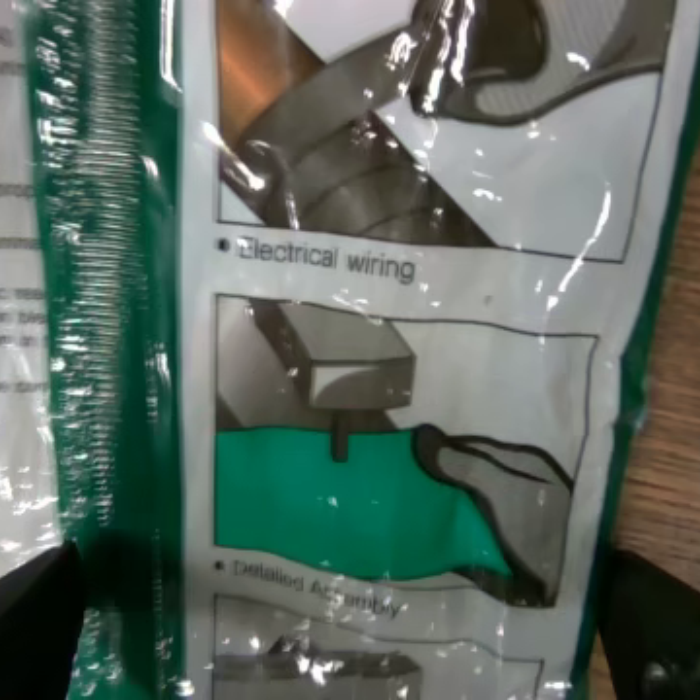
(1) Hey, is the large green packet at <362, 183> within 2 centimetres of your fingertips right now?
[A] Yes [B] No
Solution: B
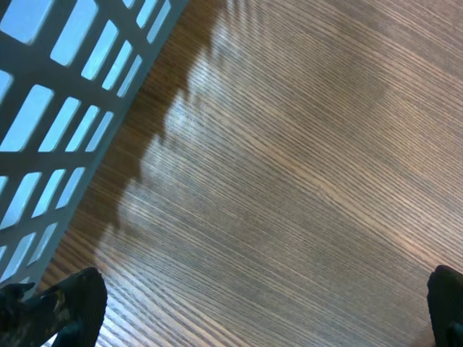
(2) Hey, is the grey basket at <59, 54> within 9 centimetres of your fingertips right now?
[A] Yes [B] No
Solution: B
